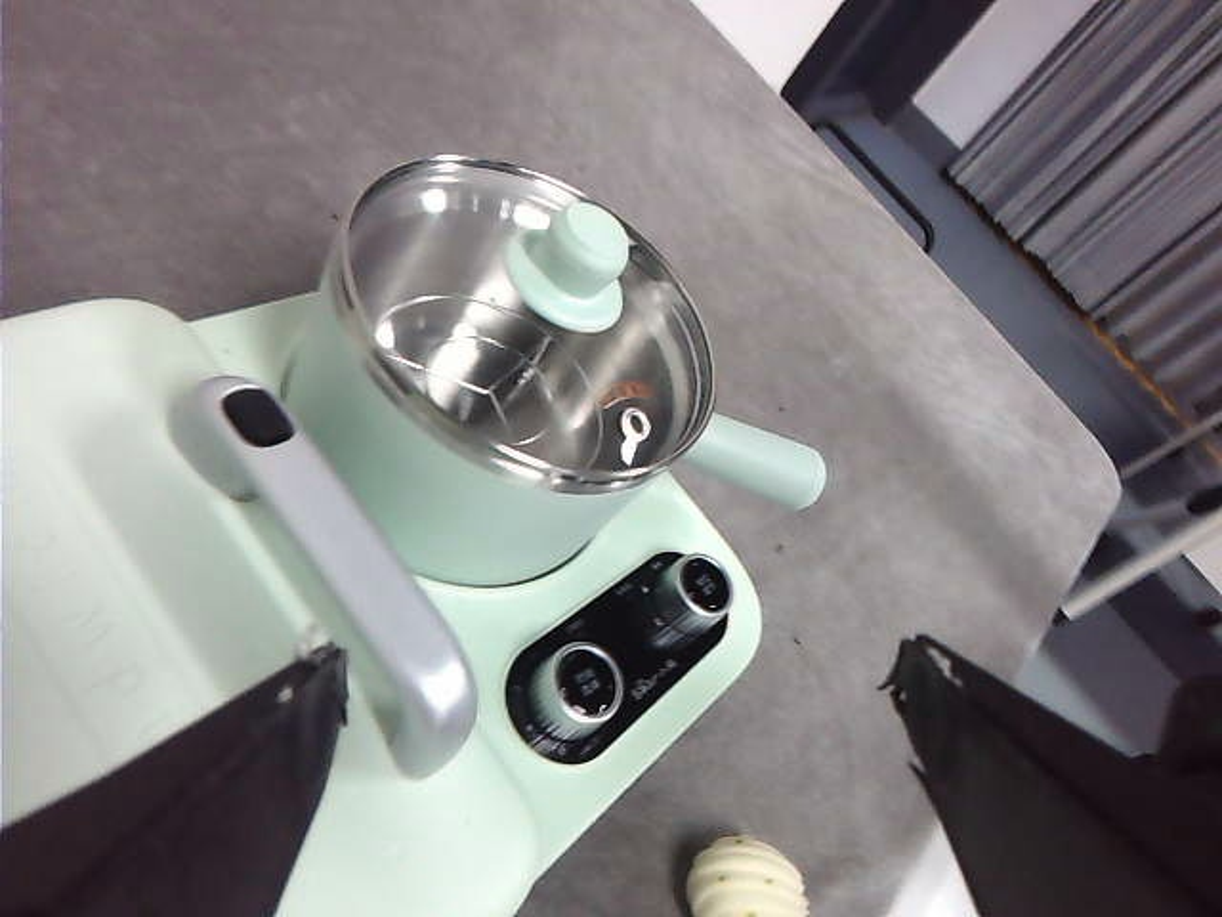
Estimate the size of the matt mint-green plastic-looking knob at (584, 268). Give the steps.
Real size ≈ 4.3 cm
Edges: (527, 303), (629, 242)
Apparent size = √((629 - 527)² + (303 - 242)²) = 119 px
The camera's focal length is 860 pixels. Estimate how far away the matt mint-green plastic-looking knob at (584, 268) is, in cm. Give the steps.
Distance from the camera = focal length × real size / apparent size = 860 × 4.3 / 119 = 31.1 cm
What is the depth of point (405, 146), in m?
0.585
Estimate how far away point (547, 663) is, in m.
0.336
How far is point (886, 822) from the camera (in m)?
0.471
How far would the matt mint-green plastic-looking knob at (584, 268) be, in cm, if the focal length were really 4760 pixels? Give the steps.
Distance from the camera = focal length × real size / apparent size = 4760 × 4.3 / 119 = 172.0 cm
